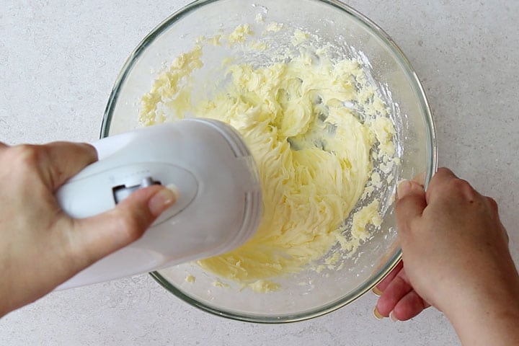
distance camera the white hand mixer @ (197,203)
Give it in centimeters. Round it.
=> I'd say 47 centimeters.
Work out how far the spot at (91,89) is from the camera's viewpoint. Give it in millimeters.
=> It's roughly 695 millimeters from the lens.
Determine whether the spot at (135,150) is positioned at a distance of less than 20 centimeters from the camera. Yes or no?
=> No
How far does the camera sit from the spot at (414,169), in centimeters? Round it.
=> Somewhere near 61 centimeters.
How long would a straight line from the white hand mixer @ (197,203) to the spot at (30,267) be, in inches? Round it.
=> Just about 4 inches.
